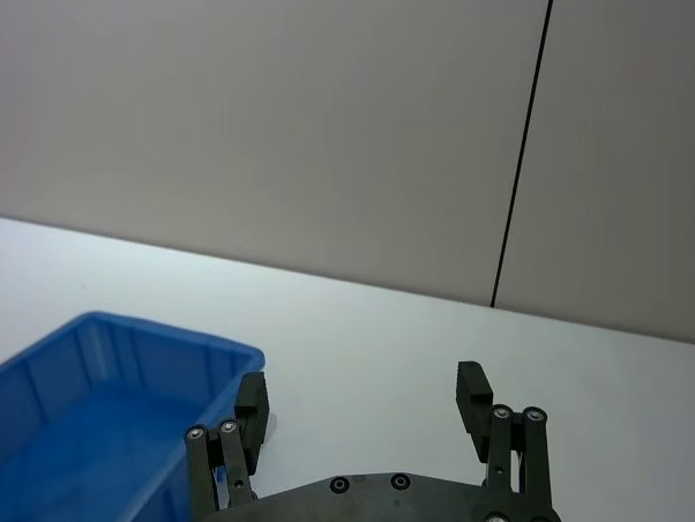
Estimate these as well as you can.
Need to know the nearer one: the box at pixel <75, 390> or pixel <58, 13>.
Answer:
The box at pixel <75, 390>, I think.
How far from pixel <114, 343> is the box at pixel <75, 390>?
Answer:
The distance is about 51 mm.
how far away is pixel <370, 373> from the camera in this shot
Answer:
Depth: 449 mm.
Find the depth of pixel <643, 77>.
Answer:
Pixel <643, 77> sits about 425 mm away.
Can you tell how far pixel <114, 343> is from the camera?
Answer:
395 mm from the camera.
